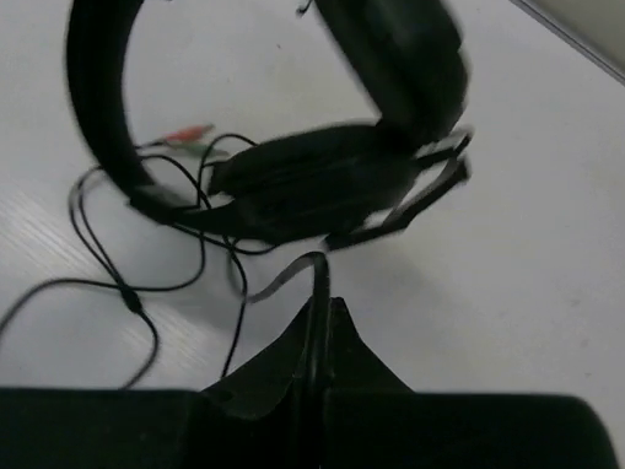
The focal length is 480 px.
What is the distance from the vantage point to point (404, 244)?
421 mm

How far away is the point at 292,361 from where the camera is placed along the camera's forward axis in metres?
0.092

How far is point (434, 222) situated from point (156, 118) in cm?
25.8

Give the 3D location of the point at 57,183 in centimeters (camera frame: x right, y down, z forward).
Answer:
(-19.5, -3.9, 38.1)

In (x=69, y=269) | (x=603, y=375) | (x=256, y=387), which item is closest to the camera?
(x=256, y=387)

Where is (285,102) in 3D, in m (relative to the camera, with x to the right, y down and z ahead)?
(-0.024, -0.121, 0.449)

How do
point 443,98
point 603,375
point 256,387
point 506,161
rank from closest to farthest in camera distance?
point 256,387
point 443,98
point 603,375
point 506,161

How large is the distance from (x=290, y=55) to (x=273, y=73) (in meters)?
0.028

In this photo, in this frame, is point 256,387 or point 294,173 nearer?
point 256,387

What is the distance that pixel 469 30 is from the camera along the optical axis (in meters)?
0.533

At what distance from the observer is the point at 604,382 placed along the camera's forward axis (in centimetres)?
41.2

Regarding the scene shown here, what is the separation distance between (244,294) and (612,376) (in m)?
0.337

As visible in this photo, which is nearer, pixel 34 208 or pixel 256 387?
pixel 256 387

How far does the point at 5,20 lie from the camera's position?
42.1 cm

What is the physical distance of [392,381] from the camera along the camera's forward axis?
0.083 metres

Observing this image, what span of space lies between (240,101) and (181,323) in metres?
0.203

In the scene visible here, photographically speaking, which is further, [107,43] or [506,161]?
[506,161]

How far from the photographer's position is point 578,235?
1.522 feet

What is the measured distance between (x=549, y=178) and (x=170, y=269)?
0.378m

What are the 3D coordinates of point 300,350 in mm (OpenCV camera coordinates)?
(-2, 24, 99)

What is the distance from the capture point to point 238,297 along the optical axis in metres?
0.377

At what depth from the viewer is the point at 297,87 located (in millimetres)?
457

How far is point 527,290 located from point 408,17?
1.059 ft
